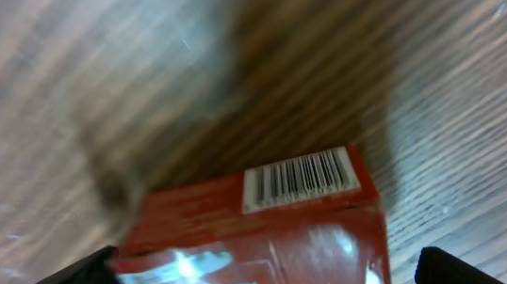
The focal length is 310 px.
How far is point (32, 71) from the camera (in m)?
0.083
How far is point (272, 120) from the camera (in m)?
0.091
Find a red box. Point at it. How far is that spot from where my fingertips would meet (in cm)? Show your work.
Where the fingertips would meet: at (266, 264), depth ≈ 9.5 cm
Red box: at (253, 246), depth ≈ 7.6 cm
Forward = object depth − fingertip depth = 7.6 − 9.5 = -1.9 cm
Right of the fingertips ≈ -0.3 cm
Down from the fingertips ≈ -1.1 cm
Distance = √(forward² + right² + down²) = √((-1.9)² + (-0.3)² + (-1.1)²) = 2.2 cm
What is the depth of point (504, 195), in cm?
10.5
